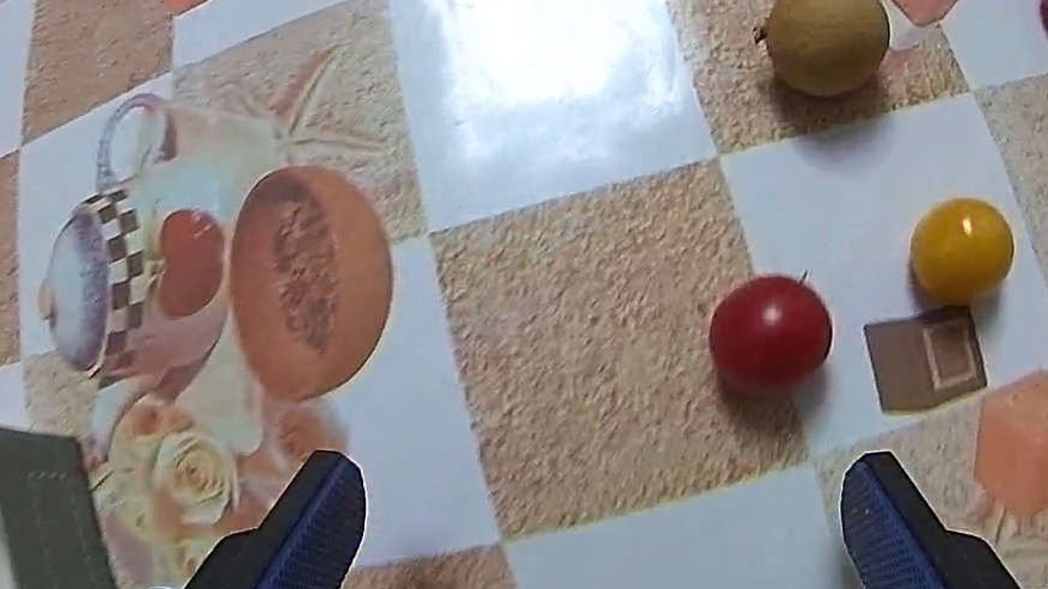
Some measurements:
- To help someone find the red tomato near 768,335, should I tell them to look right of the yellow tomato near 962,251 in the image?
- no
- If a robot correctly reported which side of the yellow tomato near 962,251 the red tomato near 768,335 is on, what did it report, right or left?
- left
